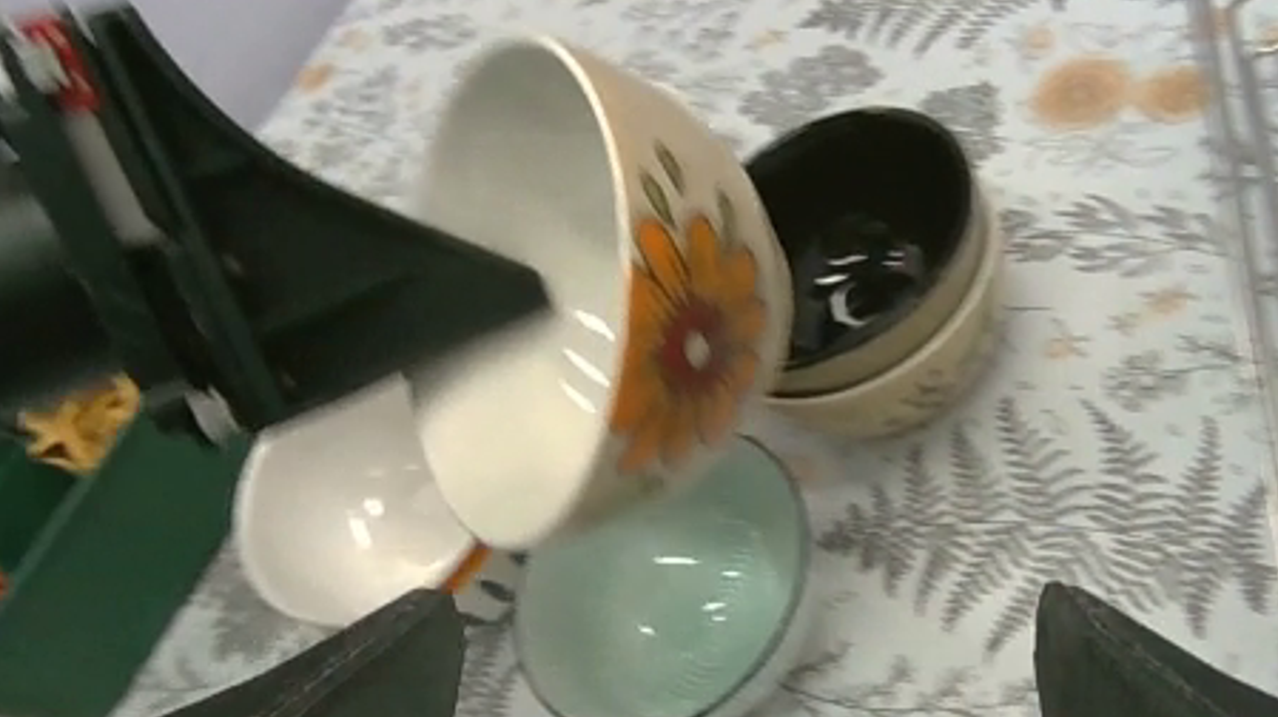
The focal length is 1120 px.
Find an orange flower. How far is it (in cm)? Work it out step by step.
Pixel: (693, 300)
Edges: (677, 466), (708, 220)
Apparent size = √((708 − 677)² + (466 − 220)²) = 248 px
True size ≈ 5.3 cm
Depth = focal length × true size ÷ apparent size = 1120 × 5.3 ÷ 248 = 23.9 cm
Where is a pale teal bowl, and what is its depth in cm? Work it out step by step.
Pixel: (661, 615)
Edges: (533, 691), (810, 540)
Apparent size = √((810 − 533)² + (691 − 540)²) = 315 px
True size ≈ 10.6 cm
Depth = focal length × true size ÷ apparent size = 1120 × 10.6 ÷ 315 = 37.7 cm
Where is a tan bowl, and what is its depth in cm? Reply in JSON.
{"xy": [920, 385], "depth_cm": 37.2}
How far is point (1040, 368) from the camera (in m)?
0.413
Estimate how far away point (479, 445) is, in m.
0.285
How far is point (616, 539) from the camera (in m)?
0.412
